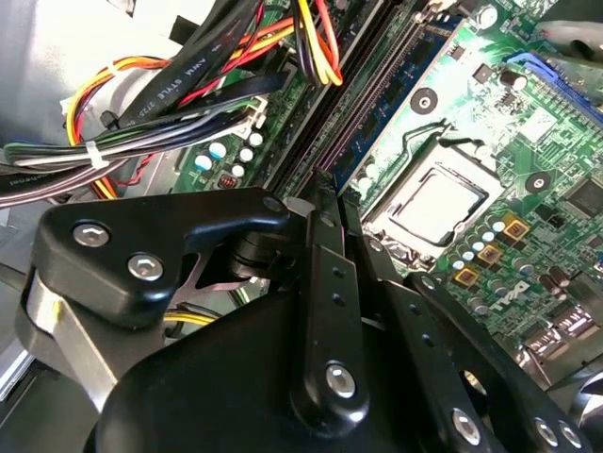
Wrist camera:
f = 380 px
which is deeper point (176, 208) or point (545, 155)
Reply in plain English.
For point (176, 208) versus point (545, 155), the deeper object is point (545, 155).
What's the camera's distance to point (97, 331)? Reply in plain English.
Measured from the camera, point (97, 331) is 6.6 centimeters away.
How far away from the viewer does point (38, 206) sit? Reply in plain English.
Measured from the camera, point (38, 206) is 15.9 centimeters away.
Is point (379, 368) located more distant from the camera compared to point (275, 40)? Yes or no?
No.
what depth is point (165, 204) at
Reply in plain English.
The z-distance from the camera to point (165, 204) is 9.0 centimeters.
